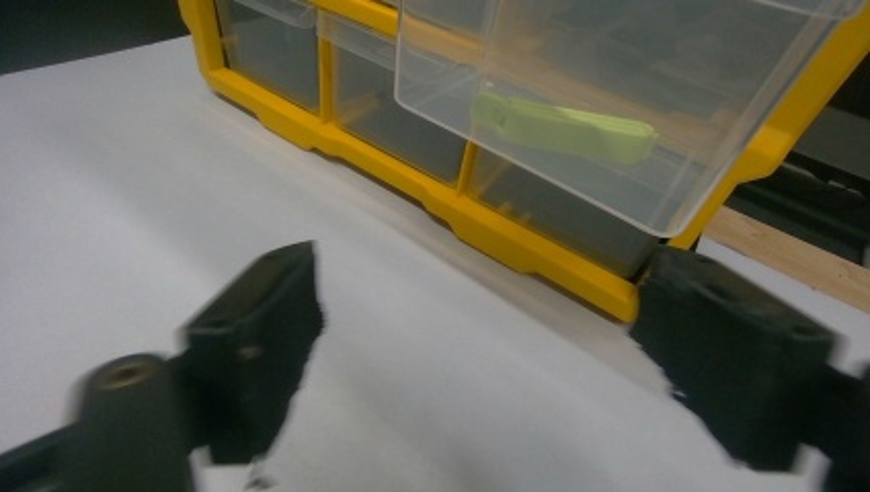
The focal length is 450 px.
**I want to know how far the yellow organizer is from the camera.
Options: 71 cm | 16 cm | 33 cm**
33 cm

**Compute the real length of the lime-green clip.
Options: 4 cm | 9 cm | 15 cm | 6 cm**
6 cm

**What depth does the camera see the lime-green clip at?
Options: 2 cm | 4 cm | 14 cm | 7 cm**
14 cm

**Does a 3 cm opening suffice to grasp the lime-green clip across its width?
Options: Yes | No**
Yes

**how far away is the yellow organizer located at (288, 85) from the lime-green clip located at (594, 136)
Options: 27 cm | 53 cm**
27 cm

